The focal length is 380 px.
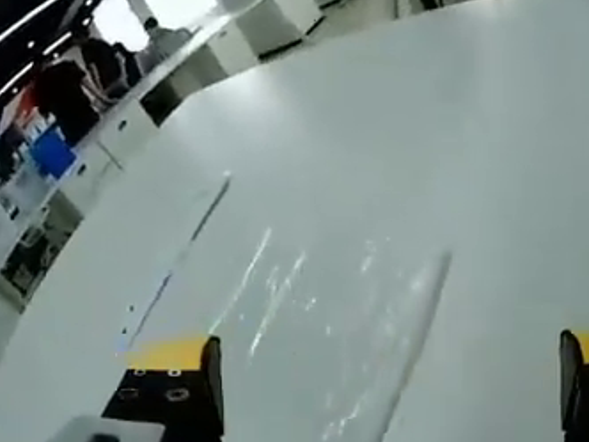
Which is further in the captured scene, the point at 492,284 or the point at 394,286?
the point at 394,286

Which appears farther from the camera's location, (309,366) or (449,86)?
(449,86)

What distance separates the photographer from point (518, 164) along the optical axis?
0.896ft

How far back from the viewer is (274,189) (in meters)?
0.47

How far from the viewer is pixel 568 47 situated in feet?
1.06

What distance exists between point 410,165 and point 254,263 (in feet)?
0.62

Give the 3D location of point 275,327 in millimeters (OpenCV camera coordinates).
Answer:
(-19, 92, 319)

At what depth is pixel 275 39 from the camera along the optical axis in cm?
420.6

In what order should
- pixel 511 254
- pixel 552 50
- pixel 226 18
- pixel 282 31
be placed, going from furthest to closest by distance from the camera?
1. pixel 282 31
2. pixel 226 18
3. pixel 552 50
4. pixel 511 254

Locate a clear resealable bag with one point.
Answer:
(337, 323)

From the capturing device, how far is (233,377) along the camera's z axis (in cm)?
30.6

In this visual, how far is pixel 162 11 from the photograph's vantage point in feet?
16.29

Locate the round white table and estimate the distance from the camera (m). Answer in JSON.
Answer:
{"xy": [515, 128], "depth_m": 0.300}

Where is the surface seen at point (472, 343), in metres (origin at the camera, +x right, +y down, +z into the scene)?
(0.108, 0.082, 0.210)

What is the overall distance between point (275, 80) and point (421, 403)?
734mm

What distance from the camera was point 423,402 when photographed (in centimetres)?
20.6

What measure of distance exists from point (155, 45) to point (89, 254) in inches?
158.22

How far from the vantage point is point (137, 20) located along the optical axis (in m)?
5.30

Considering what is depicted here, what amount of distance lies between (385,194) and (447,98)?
0.504ft
